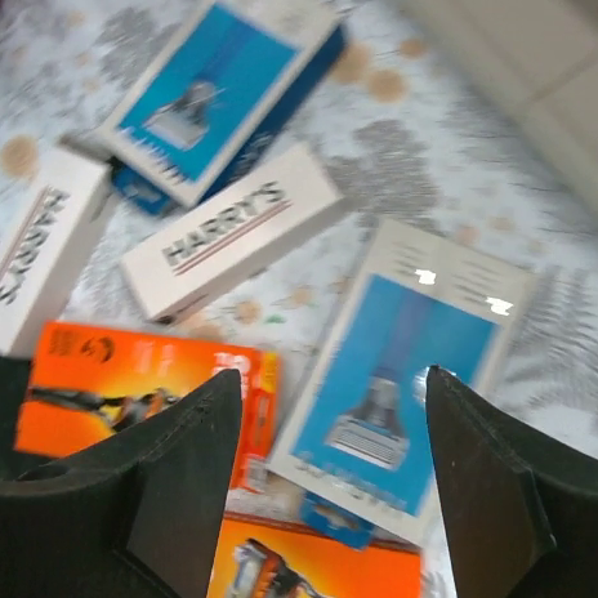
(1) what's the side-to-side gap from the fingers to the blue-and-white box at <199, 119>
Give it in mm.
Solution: Should be 106 mm to the left.
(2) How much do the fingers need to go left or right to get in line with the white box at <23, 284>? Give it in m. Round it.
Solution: Roughly 0.24 m to the left for the white box at <23, 284>.
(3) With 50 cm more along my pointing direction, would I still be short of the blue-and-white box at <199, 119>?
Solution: No.
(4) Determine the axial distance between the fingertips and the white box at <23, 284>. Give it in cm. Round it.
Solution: That'd be 18 cm.
